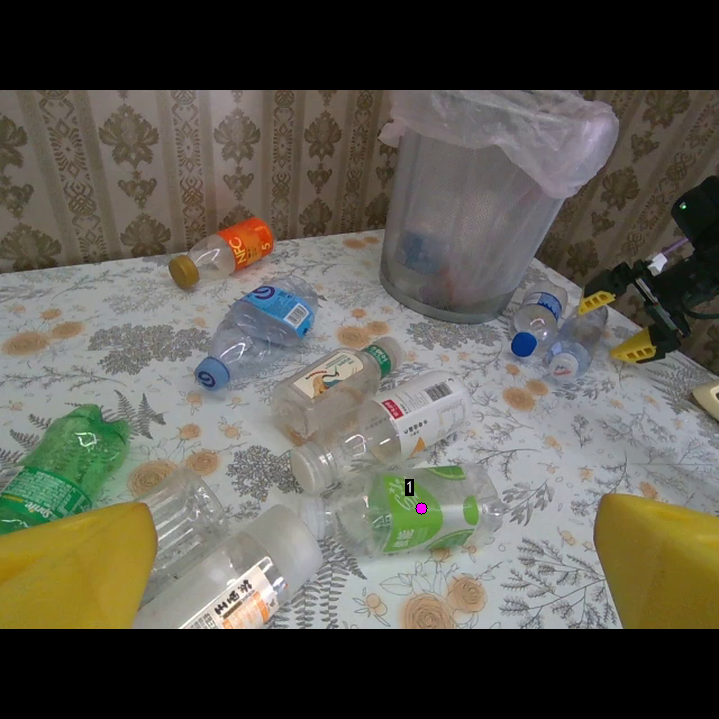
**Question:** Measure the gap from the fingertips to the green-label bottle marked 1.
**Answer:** 10.0 inches

